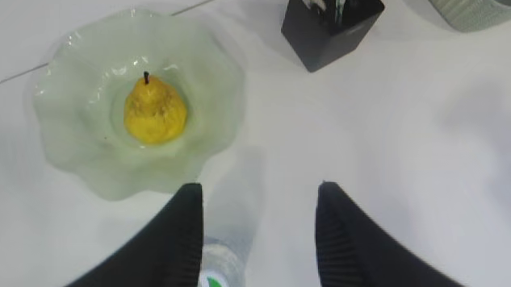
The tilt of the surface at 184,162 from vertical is 85 degrees.
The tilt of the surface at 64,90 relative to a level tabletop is 46 degrees.
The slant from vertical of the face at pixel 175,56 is 43 degrees.
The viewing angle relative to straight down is 12 degrees.
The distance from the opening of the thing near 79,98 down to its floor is 5 cm.
